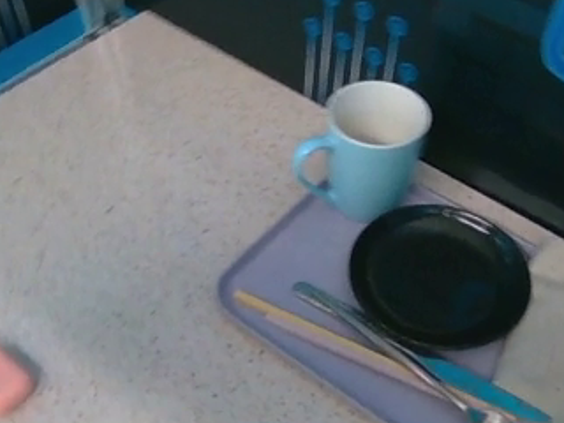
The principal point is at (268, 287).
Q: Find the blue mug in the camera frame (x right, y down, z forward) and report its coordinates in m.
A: (0.094, -0.143, 0.594)
